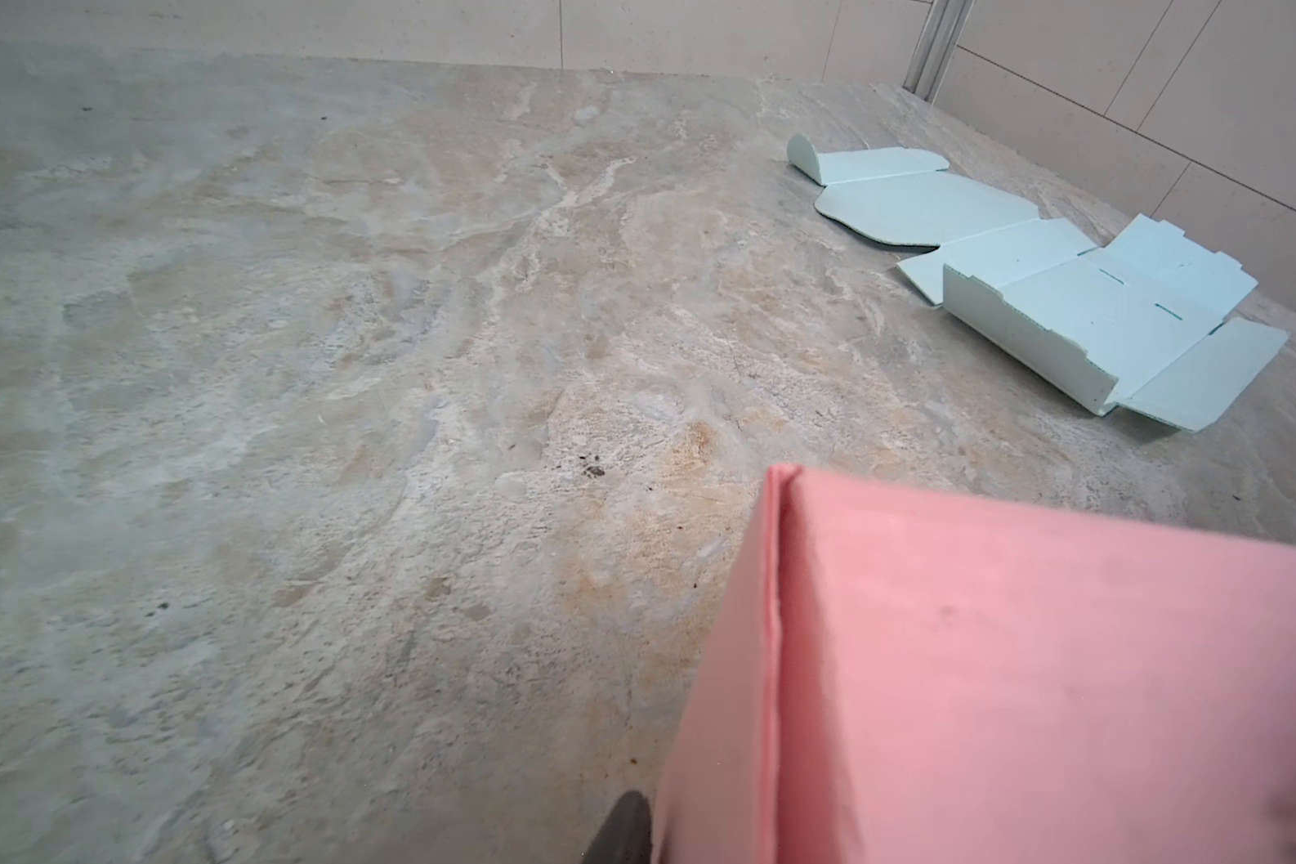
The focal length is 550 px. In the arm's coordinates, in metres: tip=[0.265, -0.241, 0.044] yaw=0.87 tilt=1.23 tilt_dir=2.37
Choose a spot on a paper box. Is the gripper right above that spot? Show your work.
Paper box: at (1070, 702)
Where the gripper would land: (719, 819)
Gap right in the image ≈ 0.021 m
Gap up in the image ≈ -0.006 m (measured parallel to the ground, though from here the point appears above the landing spot)
Image right, in the arm's axes = (cos(yaw), sin(yaw)) = (cos(0.87), sin(0.87)) = (0.645, 0.764)
Image up, in the arm's axes = (-sin(yaw), cos(yaw)) = (-0.764, 0.645)
Move = gap right * image right + gap up * image up = 0.021 * (0.645, 0.764) + (-0.006) * (-0.764, 0.645) = (0.018, 0.012) m
Target = tip + move = (0.265, -0.241) + (0.018, 0.012) = (0.283, -0.229) m
Distance to move = sqrt(0.018^2 + 0.012^2) = 0.022 m
Lined up (within 0.02 m)? 0.022 >= 0.02, so no
